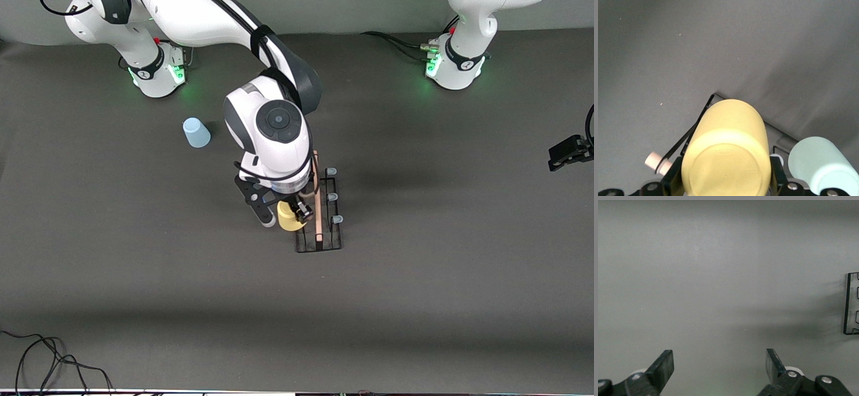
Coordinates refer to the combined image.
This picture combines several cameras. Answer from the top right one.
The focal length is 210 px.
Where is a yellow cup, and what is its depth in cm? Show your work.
Pixel: (726, 162)
Edge pixels: (683, 158), (769, 158)
Apparent size = 769 - 683 = 86 px
Real size: about 5.6 cm
Distance = focal length * real size / apparent size = 210 * 5.6 / 86 = 13.7 cm
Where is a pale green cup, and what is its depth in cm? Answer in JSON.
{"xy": [825, 168], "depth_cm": 23.3}
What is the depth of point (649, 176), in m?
0.399
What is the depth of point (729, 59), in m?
0.370
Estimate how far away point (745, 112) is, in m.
0.171
